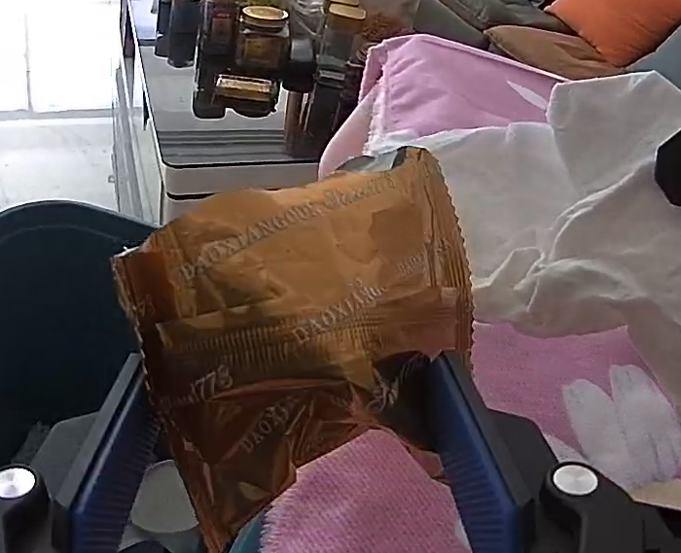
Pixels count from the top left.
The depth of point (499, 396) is 202mm.
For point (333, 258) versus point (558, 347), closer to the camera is point (333, 258).
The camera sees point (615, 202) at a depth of 143mm.
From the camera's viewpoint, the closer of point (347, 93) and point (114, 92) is point (347, 93).
